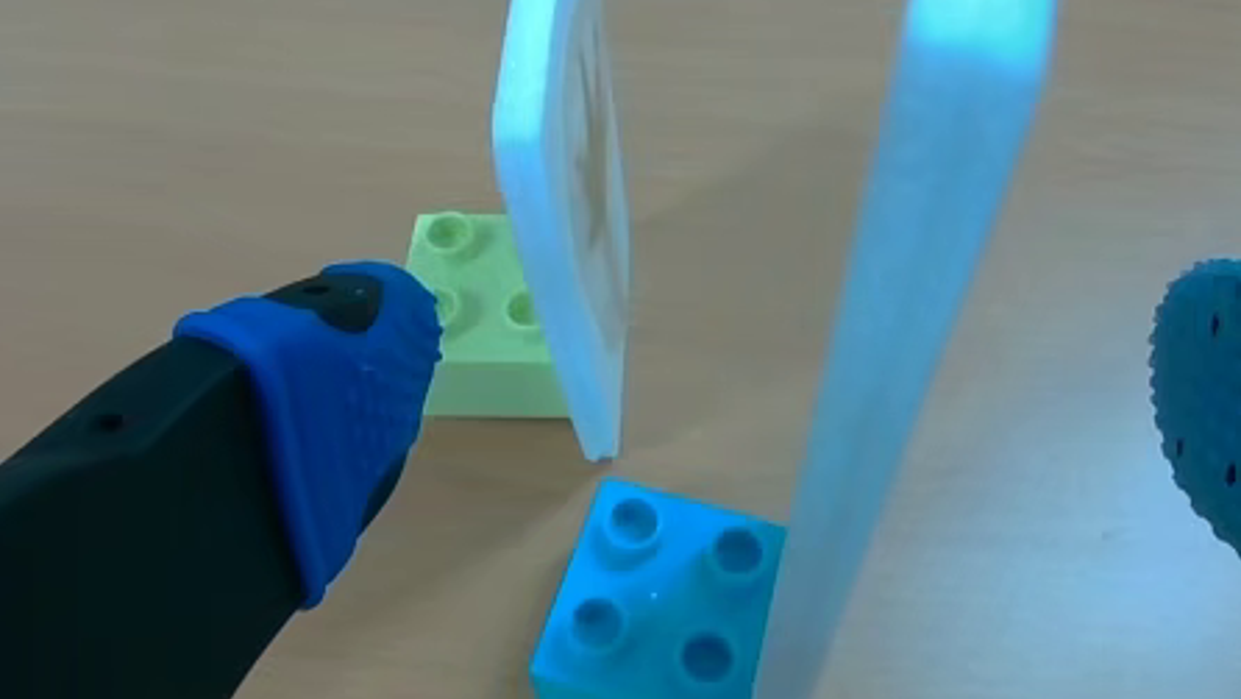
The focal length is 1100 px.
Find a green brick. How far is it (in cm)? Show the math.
Location: (471, 307)
Opposite edges: (471, 216), (497, 415)
Size in the image = sqrt((497 - 471)^2 + (415 - 216)^2) = 201 px
Real size: about 3.5 cm
Depth = focal length * real size / size in the image = 1100 * 3.5 / 201 = 19.2 cm
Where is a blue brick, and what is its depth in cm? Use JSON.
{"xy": [635, 616], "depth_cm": 15.3}
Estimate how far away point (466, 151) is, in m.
0.234
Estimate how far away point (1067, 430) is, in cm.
20.0
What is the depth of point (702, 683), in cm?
14.8
